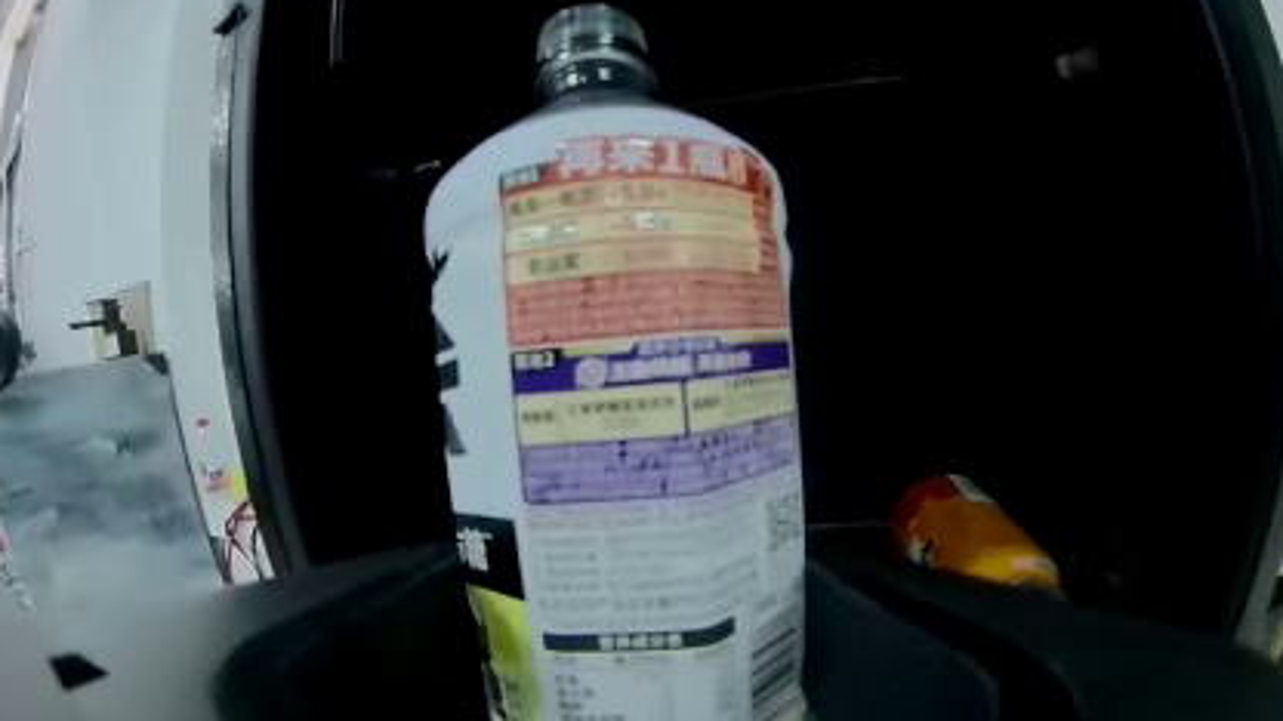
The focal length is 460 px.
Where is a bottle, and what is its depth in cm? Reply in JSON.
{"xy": [606, 244], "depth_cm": 6.7}
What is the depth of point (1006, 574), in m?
0.165
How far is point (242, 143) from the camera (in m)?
0.148
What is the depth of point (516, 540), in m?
0.068
